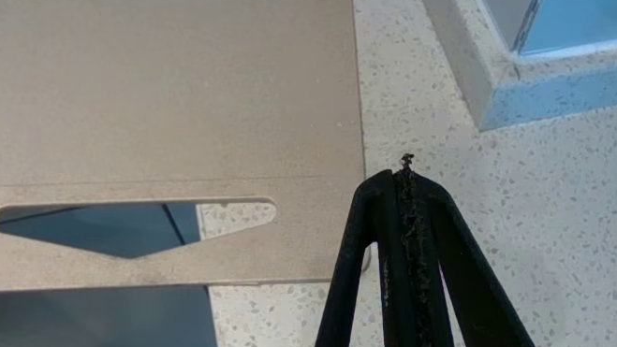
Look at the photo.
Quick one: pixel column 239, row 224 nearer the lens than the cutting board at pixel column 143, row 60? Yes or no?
Yes
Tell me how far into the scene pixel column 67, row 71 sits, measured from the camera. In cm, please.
That's 38 cm.
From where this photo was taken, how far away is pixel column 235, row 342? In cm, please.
Depth: 30 cm.
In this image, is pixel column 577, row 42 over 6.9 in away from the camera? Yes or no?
Yes
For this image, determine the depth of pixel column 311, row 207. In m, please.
It's about 0.33 m away.
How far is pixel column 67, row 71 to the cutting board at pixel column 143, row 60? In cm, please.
I'd say 5 cm.
